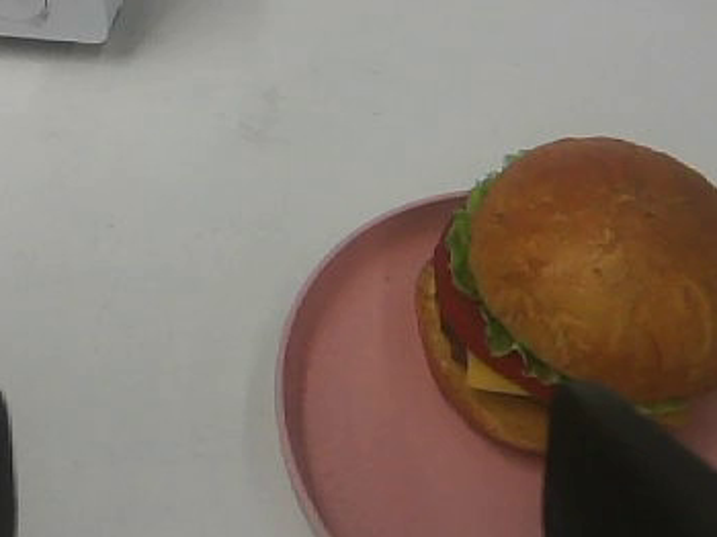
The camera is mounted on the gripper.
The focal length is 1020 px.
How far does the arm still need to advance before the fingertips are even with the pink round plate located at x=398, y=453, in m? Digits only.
0.220
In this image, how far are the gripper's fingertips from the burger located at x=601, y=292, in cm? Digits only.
23.6
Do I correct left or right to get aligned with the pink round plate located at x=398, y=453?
right
